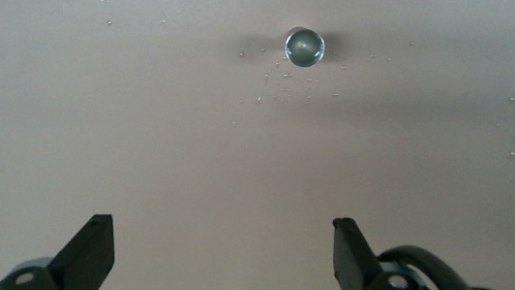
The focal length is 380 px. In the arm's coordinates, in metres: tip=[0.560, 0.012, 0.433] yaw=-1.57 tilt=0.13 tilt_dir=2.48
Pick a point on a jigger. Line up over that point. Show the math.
Jigger: at (305, 45)
Spot straight below the gripper: (264, 79)
Error right in the image ≈ 0.056 m
Error up in the image ≈ 0.062 m
Image right, in the arm's axes = (cos(yaw), sin(yaw)) = (cos(-1.57), sin(-1.57)) = (0.001, -1.000)
Image up, in the arm's axes = (-sin(yaw), cos(yaw)) = (1.000, 0.001)
Move = error right · image right + error up · image up = 0.056 · (0.001, -1.000) + 0.062 · (1.000, 0.001) = (0.062, -0.056) m
New position = tip + move = (0.560, 0.012) + (0.062, -0.056) = (0.622, -0.044) m
Distance to move = √(0.062² + (-0.056)²) = 0.084 m
Lined up before moving (within 0.02 m)? 0.084 ≥ 0.02, so no
